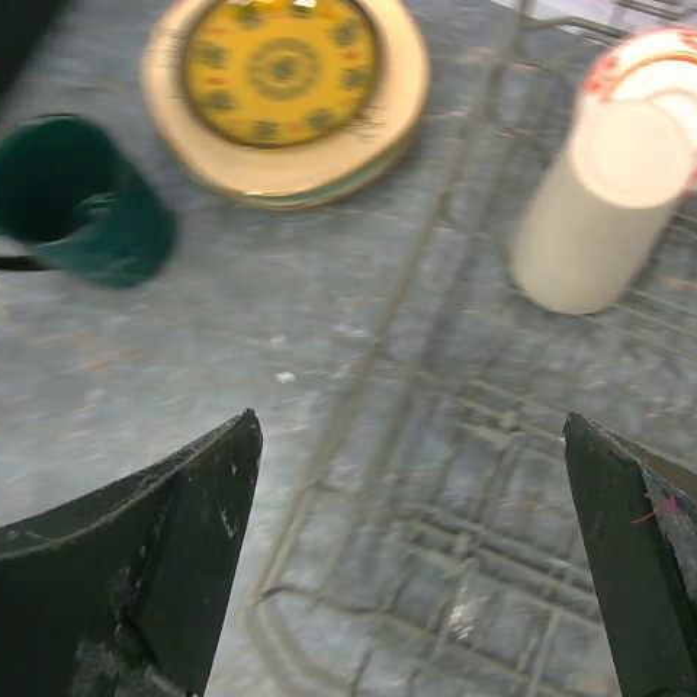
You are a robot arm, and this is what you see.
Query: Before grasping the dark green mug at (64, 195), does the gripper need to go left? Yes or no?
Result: yes
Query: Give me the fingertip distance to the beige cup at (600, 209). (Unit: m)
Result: ~0.181 meters
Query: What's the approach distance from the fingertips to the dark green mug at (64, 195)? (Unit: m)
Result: ~0.257 meters
